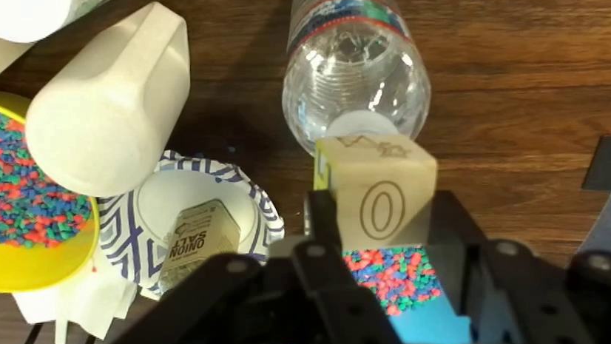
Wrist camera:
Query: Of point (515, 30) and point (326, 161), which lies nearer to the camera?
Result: Point (326, 161), it seems.
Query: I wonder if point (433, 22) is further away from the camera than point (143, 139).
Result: yes
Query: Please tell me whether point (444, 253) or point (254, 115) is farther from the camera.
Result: Point (254, 115) is further away.
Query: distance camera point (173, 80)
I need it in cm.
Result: Approximately 35.0cm.
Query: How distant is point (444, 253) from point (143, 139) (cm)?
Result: Close to 20.7cm.
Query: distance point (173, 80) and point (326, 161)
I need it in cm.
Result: Just about 21.6cm.
